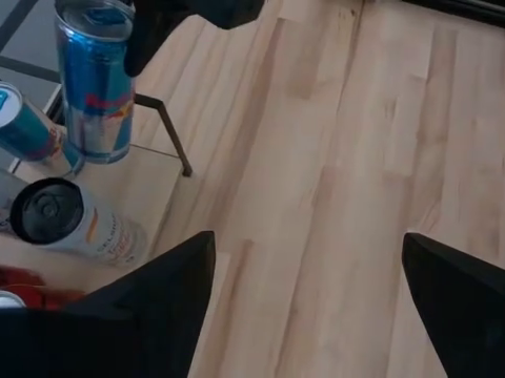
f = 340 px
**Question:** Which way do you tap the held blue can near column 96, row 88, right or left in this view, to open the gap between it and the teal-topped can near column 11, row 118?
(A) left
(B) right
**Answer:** B

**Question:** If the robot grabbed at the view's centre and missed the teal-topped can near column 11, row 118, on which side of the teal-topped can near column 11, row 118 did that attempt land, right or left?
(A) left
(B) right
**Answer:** B

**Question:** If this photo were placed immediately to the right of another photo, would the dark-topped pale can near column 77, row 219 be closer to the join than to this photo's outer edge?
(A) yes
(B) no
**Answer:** A

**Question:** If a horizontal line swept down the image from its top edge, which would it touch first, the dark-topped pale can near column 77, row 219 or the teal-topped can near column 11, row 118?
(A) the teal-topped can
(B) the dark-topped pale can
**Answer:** A

